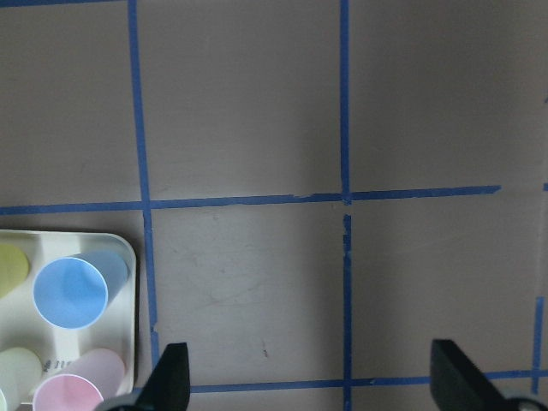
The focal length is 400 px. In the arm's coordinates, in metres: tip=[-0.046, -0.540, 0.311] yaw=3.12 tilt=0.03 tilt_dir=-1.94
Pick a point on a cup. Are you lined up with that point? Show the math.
Cup: pixel (77, 286)
Spot straight below the gripper: (285, 233)
Offset right in the image: about -0.241 m
Offset up in the image: about -0.052 m
Image right, in the arm's axes = (cos(yaw), sin(yaw)) = (cos(3.12), sin(3.12)) = (-1.000, 0.022)
Image up, in the arm's axes = (-sin(yaw), cos(yaw)) = (-0.022, -1.000)
Move = offset right * image right + offset up * image up = -0.241 * (-1.000, 0.022) + (-0.052) * (-0.022, -1.000) = (0.242, 0.047) m
New position = tip + move = (-0.046, -0.540) + (0.242, 0.047) = (0.196, -0.493) m
Distance to move = sqrt(0.242^2 + 0.047^2) = 0.247 m
Lined up (within 0.02 m)? 0.247 >= 0.02, so no
